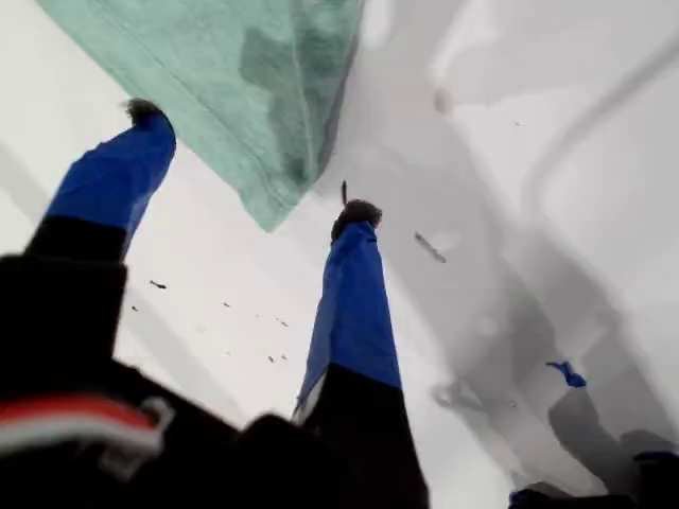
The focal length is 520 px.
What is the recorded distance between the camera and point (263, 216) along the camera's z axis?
225 millimetres

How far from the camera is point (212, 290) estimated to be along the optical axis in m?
0.264

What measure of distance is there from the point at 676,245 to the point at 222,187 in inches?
6.81

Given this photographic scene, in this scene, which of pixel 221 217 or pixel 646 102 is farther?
pixel 221 217

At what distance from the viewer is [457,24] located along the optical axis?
163 millimetres

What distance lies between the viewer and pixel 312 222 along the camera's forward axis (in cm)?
21.9

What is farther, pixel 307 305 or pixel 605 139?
pixel 307 305

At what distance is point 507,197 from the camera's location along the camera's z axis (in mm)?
182

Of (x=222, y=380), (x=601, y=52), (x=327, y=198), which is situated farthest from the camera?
(x=222, y=380)

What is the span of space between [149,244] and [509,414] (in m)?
0.191

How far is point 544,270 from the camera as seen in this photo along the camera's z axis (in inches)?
7.48

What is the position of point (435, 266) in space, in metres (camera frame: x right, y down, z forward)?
(0.040, 0.004, 0.207)

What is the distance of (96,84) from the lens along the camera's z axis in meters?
0.235

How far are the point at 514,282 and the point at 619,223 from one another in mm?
41

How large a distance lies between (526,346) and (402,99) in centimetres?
10.8

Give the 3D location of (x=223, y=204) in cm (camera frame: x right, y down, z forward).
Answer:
(-5.1, -2.3, 23.4)

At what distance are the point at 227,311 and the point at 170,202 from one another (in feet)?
0.204

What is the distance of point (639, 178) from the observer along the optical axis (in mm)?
165

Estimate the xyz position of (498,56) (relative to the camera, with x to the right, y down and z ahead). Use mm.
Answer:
(50, -62, 163)

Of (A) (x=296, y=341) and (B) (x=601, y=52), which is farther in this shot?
(A) (x=296, y=341)

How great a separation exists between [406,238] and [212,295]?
113 mm

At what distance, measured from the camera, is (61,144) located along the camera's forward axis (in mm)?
266

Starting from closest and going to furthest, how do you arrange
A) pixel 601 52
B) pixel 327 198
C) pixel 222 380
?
pixel 601 52 → pixel 327 198 → pixel 222 380
